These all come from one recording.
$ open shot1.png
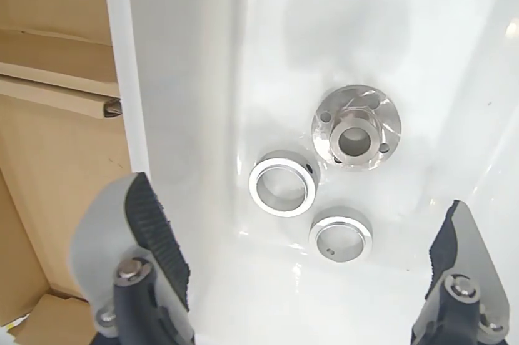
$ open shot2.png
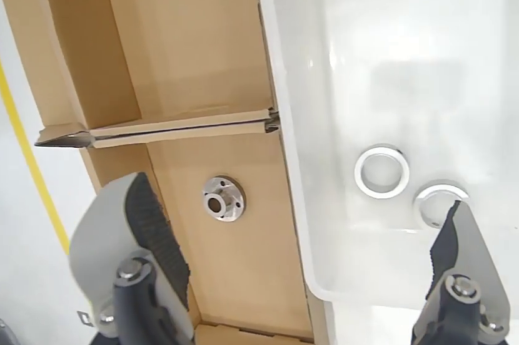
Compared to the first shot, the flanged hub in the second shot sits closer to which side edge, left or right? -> left
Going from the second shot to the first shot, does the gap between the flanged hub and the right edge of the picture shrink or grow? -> shrink
